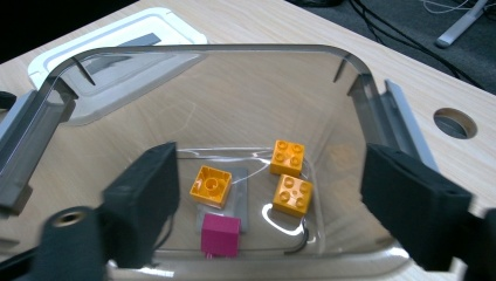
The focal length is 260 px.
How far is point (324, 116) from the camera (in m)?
0.239
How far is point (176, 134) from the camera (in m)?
0.286
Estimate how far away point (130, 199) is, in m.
0.062
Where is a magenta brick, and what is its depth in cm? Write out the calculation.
Position in the image: (221, 227)
Edge pixels: (201, 233), (238, 236)
Size in the image = √((238 − 201)² + (236 − 233)²) = 37 px
True size ≈ 3.2 cm
Depth = focal length × true size / size in the image = 260 × 3.2 / 37 = 22.5 cm
